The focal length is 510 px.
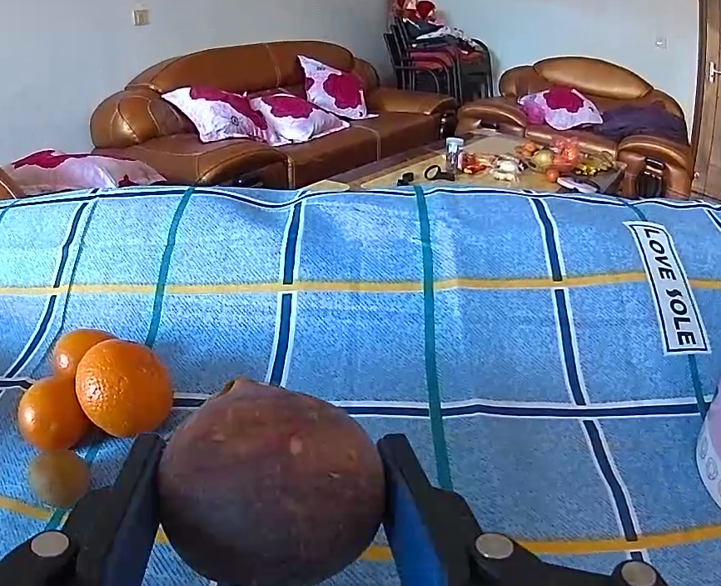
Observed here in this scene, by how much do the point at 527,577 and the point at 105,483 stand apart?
0.600 ft

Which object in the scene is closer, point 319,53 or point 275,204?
point 275,204

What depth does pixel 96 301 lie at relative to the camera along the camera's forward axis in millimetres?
284

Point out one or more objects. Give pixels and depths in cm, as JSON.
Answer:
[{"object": "small yellowish fruit", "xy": [58, 477], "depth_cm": 16.6}, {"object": "round brown fruit", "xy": [270, 481], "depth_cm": 8.8}]

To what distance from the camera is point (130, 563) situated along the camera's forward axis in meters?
0.073

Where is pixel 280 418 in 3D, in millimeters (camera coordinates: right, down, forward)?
(-16, 25, 98)

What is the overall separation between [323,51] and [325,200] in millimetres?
3166

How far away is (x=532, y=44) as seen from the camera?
11.582 ft

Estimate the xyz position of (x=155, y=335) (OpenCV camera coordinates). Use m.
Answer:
(-0.117, 0.024, 0.276)

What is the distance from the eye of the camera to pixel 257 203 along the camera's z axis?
32.6 cm

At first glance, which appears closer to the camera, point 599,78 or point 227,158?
point 227,158

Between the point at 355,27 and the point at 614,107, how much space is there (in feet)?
6.581

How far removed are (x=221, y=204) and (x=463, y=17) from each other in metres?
4.172

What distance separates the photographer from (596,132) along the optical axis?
9.265 ft

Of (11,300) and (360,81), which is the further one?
(360,81)

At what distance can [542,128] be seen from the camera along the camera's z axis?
2841mm

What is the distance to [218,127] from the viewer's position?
6.760 ft

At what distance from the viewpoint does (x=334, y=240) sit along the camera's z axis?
11.80 inches
